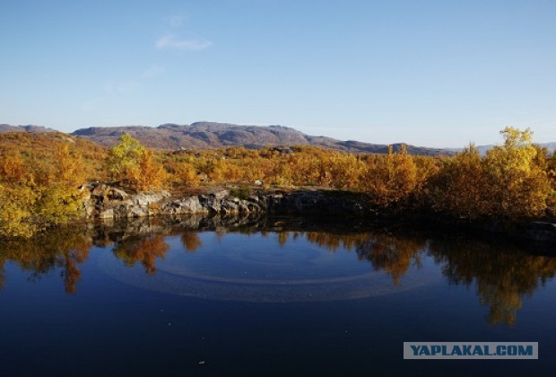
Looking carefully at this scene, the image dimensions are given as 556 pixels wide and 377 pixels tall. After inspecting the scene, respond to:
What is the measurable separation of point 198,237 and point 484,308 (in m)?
24.7

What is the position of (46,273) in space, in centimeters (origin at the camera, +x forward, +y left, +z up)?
(2606, 1479, -541)

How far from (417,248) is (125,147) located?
126 ft

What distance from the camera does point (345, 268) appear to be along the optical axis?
2767 centimetres

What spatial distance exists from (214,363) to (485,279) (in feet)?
61.6

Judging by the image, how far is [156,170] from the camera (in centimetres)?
5128

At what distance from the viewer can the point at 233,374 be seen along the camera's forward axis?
46.8 ft

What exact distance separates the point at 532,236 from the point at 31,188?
46.1 meters

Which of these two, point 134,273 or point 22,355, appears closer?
point 22,355

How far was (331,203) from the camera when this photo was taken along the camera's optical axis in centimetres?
5275

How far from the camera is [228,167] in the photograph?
6944 centimetres

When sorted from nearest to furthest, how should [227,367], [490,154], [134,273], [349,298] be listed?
1. [227,367]
2. [349,298]
3. [134,273]
4. [490,154]

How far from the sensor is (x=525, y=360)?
15.7 metres

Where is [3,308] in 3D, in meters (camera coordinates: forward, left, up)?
(20.25, 13.63, -5.94)

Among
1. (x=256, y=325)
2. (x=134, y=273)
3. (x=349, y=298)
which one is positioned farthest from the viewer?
(x=134, y=273)

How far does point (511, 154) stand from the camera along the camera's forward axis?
123ft

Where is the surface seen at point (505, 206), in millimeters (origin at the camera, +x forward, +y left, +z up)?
(37406, -20820, -1602)

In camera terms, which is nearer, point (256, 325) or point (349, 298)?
point (256, 325)

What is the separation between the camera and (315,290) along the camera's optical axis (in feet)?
76.5

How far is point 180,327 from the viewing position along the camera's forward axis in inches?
713

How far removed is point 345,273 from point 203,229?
766 inches

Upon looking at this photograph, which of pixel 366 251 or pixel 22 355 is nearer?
pixel 22 355

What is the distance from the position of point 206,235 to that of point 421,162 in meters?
32.9
